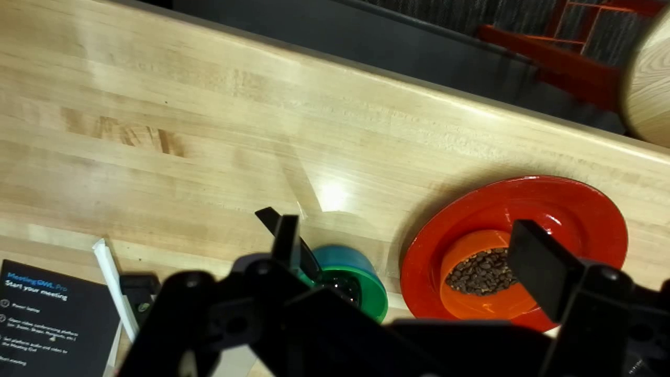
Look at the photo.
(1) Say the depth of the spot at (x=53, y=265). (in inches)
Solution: Around 18.9 in.
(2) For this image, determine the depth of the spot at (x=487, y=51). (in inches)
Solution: That's 53.4 in.
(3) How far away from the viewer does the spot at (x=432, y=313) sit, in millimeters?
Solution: Estimated at 492 mm.
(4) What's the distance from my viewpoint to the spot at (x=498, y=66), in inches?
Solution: Maybe 54.5 in.
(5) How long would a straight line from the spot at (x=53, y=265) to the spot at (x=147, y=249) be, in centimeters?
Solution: About 12.5 cm.
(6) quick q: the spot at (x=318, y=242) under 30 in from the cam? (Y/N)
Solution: Y
